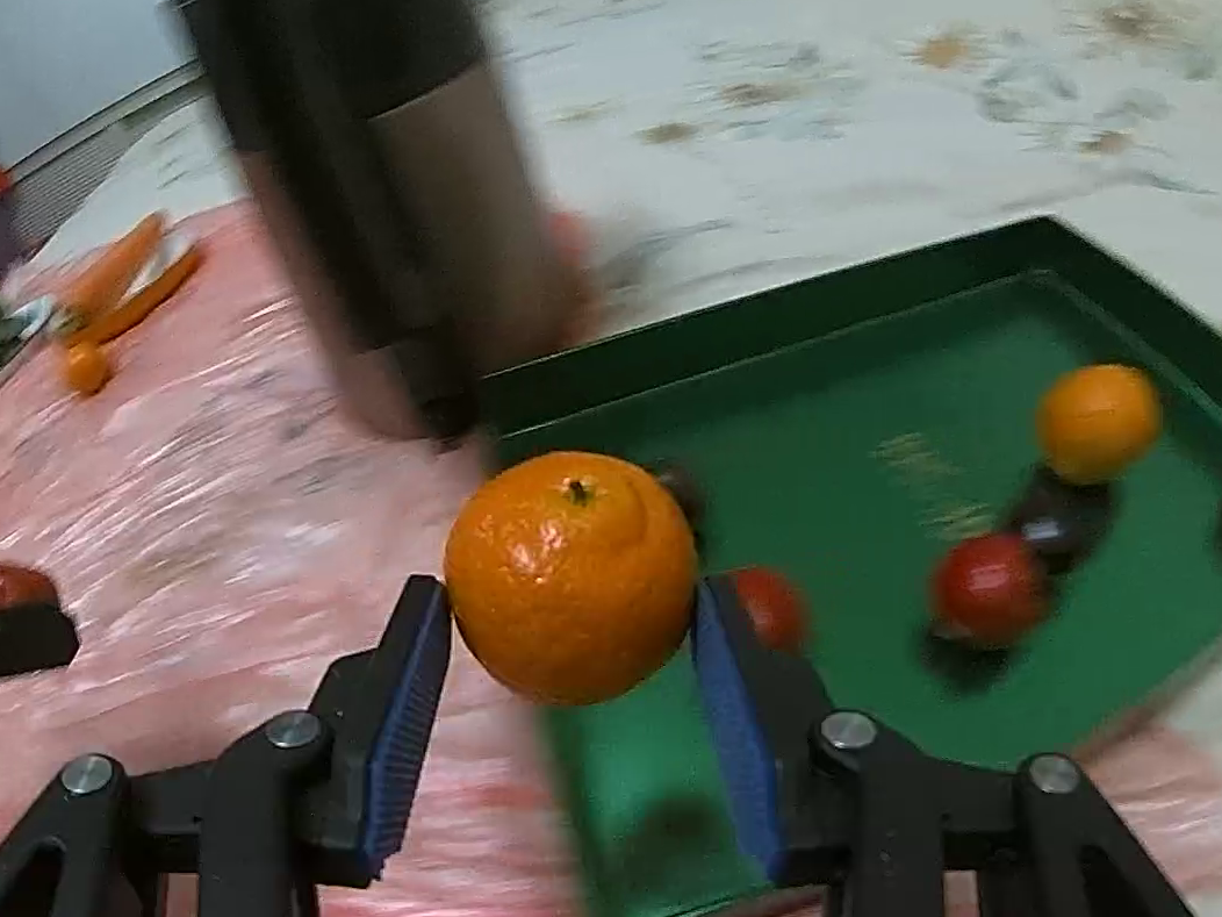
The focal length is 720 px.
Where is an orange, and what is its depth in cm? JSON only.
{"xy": [573, 563], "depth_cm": 10.7}
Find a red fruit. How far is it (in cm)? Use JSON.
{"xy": [985, 589], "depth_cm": 16.4}
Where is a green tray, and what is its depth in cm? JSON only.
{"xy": [850, 416], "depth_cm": 26.6}
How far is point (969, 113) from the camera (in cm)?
44.2
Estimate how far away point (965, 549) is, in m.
0.175
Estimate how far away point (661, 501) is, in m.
0.118
